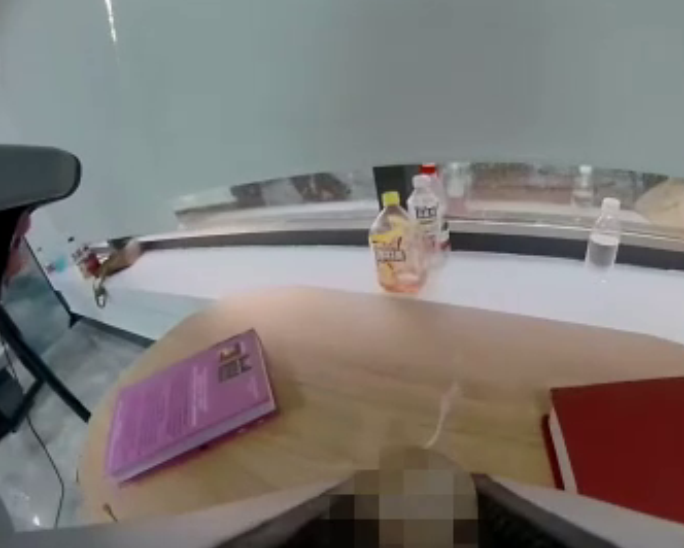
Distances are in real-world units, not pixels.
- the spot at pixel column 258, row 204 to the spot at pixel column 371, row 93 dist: 29.6 inches
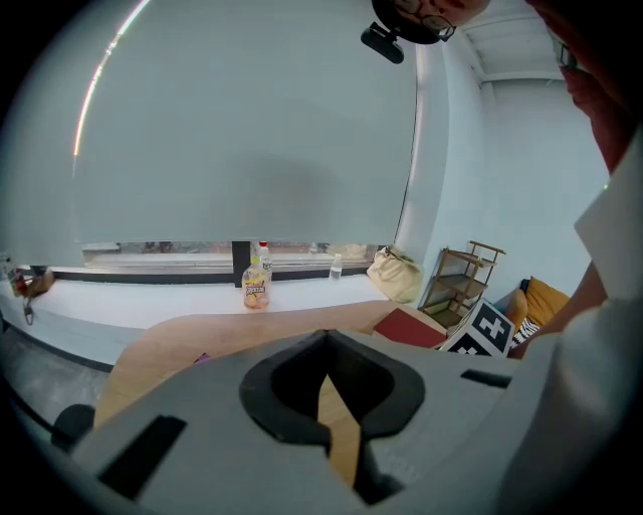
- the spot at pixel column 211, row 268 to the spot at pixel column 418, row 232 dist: 45.9 inches
